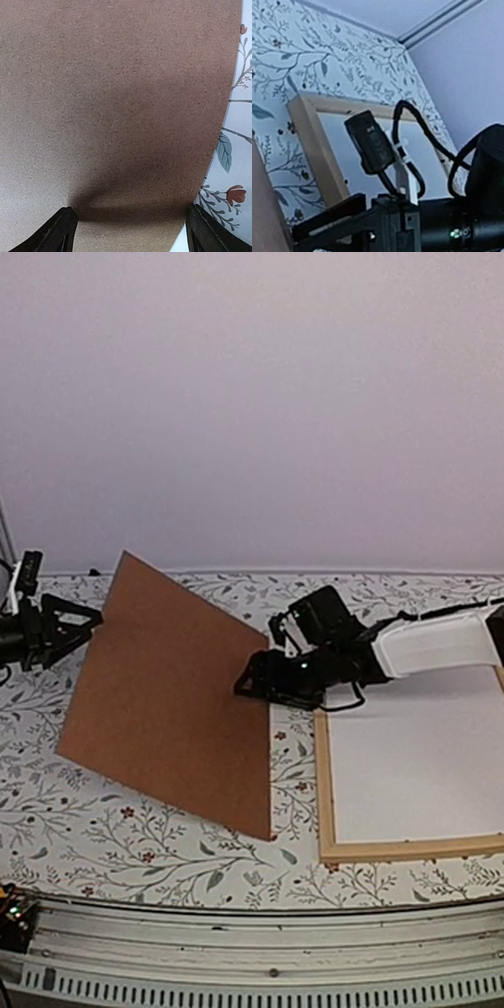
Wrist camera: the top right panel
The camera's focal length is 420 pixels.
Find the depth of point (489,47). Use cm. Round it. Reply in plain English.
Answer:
Relative to the camera, point (489,47) sits at a depth of 92 cm.
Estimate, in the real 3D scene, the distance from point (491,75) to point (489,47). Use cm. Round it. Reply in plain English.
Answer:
The estimated distance from point (489,47) to point (491,75) is 7 cm.
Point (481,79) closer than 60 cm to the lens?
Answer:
No
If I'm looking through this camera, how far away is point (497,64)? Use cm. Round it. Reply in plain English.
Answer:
The distance from the camera to point (497,64) is 91 cm.
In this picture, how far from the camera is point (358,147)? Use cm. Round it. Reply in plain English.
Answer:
Point (358,147) appears at a camera distance of 37 cm.
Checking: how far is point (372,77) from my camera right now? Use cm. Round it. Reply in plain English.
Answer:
Point (372,77) is at a depth of 73 cm.
